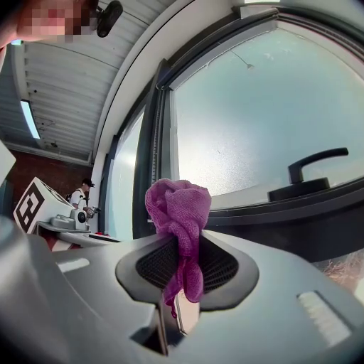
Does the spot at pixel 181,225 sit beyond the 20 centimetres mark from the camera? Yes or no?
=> no
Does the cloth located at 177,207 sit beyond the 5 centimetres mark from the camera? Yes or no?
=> yes
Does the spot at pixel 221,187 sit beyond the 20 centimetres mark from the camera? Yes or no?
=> yes
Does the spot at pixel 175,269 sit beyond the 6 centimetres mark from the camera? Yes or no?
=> yes
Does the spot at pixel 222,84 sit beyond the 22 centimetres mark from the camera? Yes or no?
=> yes
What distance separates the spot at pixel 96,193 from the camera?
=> ~83.8 inches
